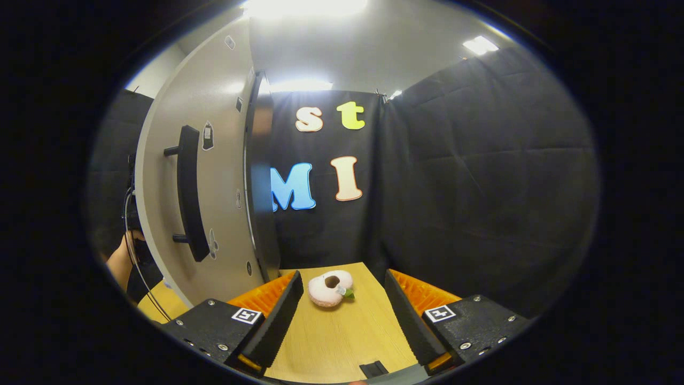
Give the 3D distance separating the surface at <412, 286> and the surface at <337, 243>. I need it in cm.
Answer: Around 81.7 cm.
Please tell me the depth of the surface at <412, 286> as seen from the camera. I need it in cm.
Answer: Around 10.5 cm.
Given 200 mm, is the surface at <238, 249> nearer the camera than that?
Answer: No.
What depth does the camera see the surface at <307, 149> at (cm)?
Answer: Around 90.5 cm.
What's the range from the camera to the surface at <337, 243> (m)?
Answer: Around 0.890 m.
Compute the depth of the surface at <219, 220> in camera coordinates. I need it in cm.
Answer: Around 22.4 cm.
